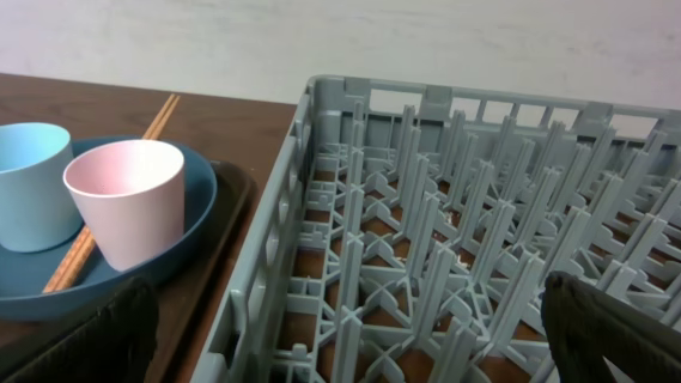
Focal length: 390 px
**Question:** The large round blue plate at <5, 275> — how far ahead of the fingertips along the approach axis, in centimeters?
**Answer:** 15.2 centimeters.

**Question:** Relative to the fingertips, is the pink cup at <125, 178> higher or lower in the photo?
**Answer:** In the photo, the pink cup at <125, 178> appears higher than the fingertips.

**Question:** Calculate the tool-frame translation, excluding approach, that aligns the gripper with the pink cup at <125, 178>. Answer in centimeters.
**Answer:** The alignment correction needed for the pink cup at <125, 178> in the gripper's frame is 17.2 centimeters left and 6.5 centimeters down.

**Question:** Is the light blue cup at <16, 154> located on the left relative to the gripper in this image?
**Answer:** Yes.

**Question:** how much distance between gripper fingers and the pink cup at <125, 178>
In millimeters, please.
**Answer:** Around 272 millimeters, I'd say.

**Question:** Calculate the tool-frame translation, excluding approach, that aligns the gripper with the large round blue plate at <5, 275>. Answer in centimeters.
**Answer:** The alignment correction needed for the large round blue plate at <5, 275> in the gripper's frame is 25.0 centimeters left and 12.2 centimeters down.

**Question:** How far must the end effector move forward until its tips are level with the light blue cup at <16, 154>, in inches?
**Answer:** Around 8.4 inches to go.

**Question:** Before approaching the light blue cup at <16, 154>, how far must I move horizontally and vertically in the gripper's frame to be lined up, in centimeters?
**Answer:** The in-plane displacement from the gripper axis to the light blue cup at <16, 154> amounts to 26.4 centimeters left and 5.0 centimeters down.

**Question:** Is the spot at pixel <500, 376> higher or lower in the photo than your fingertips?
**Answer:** The spot at pixel <500, 376> is lower in the photo.

